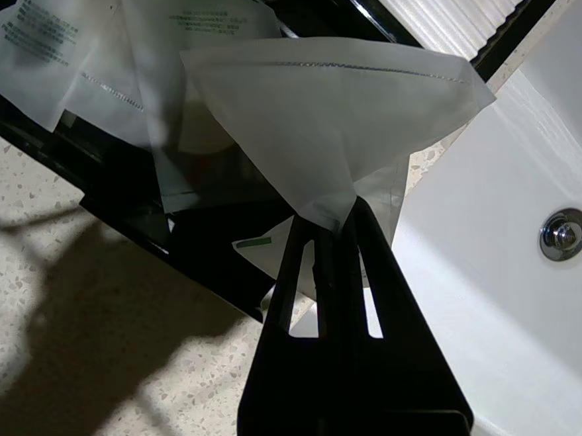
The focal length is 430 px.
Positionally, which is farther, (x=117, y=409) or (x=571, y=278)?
(x=571, y=278)

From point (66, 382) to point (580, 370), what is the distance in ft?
1.694

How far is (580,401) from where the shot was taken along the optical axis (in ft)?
1.598

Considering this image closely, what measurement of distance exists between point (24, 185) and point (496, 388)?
0.484 metres

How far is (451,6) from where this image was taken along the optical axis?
153mm

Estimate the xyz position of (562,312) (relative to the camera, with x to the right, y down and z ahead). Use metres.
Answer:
(0.292, 0.102, 0.457)

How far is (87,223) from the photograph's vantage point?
213mm

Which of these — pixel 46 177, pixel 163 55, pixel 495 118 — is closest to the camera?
pixel 163 55

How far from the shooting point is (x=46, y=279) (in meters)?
0.217

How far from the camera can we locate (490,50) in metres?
0.154

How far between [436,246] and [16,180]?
1.107 ft

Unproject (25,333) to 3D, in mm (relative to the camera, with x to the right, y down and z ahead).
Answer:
(-137, 60, 222)

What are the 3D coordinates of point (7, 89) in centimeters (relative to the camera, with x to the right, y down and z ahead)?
(-10.6, -4.8, 16.3)

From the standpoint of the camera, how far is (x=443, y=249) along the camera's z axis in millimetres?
409

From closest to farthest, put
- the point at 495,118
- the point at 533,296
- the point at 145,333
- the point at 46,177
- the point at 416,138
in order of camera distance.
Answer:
the point at 416,138, the point at 46,177, the point at 145,333, the point at 495,118, the point at 533,296

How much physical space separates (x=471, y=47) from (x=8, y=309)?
0.793ft

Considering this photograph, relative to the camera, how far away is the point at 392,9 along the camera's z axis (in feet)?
0.478

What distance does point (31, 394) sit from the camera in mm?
231

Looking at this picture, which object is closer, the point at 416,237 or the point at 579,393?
the point at 416,237

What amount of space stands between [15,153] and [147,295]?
0.092 meters

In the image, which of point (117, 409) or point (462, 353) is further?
point (462, 353)

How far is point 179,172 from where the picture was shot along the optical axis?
0.187 metres
